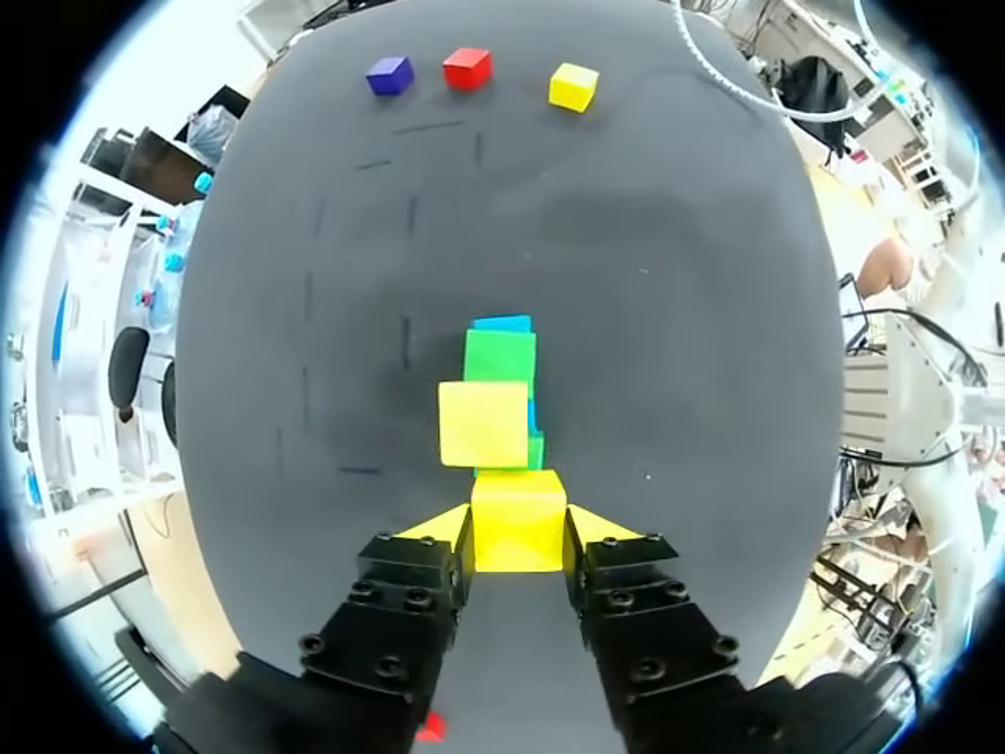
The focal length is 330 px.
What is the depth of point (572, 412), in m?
0.202
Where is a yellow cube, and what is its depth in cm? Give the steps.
Position in the image: (482, 415)
Edges: (440, 424), (526, 424)
Span in pixels = 526 - 440 = 86 px
Real span ~ 3.1 cm
Depth = focal length * real span / span in pixels = 330 * 3.1 / 86 = 11.9 cm
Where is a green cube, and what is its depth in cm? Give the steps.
Position in the image: (497, 357)
Edges: (466, 360), (534, 365)
Span in pixels = sqrt((534 - 466)**2 + (365 - 360)**2) = 68 px
Real span ~ 3.0 cm
Depth = focal length * real span / span in pixels = 330 * 3.0 / 68 = 14.6 cm
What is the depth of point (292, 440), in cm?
20.6
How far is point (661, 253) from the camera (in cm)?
20.0
